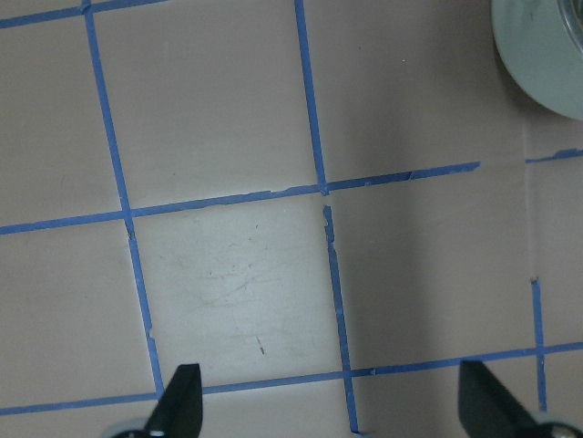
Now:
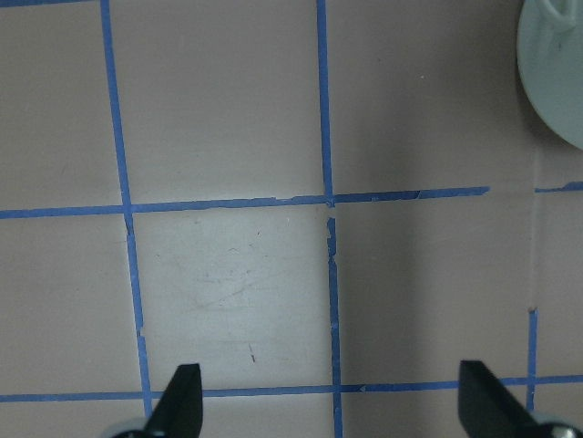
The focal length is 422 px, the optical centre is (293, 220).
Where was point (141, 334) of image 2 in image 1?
[151, 335]
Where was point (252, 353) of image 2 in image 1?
[261, 346]
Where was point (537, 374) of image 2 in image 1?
[545, 343]
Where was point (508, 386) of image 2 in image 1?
[517, 358]
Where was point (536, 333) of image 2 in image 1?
[539, 303]
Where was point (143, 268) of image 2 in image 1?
[147, 271]
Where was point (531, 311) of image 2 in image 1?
[533, 281]
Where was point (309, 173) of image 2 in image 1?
[301, 164]
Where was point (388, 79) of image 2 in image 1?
[370, 65]
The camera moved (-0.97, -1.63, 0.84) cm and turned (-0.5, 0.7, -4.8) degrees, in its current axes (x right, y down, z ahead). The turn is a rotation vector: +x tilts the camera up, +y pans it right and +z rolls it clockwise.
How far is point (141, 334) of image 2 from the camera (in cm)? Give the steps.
In image 1: (151, 335)
Lens distortion: small
Without the rotation = (151, 335) rotated by (0.5, -0.7, 4.8) degrees = (137, 319)
Disparity in y = 319 - 334 = -15 px
Pixels from centre = 319 - 220 = 99 px
Depth = (focal length * move down - pixels from centre * move ahead) / disparity = (422 * (-1.63) - 99 * 0.84) / (-15) = (-687.86 - 83.16) / (-15) = -771.02 / (-15) = 51.4 cm
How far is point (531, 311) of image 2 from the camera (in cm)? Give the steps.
In image 1: (533, 281)
Lens distortion: small
Without the rotation = (533, 281) rotated by (0.5, -0.7, 4.8) degrees = (520, 296)
Disparity in y = 296 - 311 = -15 px
Pixels from centre = 296 - 220 = 76 px
Depth = (focal length * move down - pixels from centre * move ahead) / disparity = (422 * (-1.63) - 76 * 0.84) / (-15) = (-687.86 - 63.84) / (-15) = -751.7 / (-15) = 50.1 cm
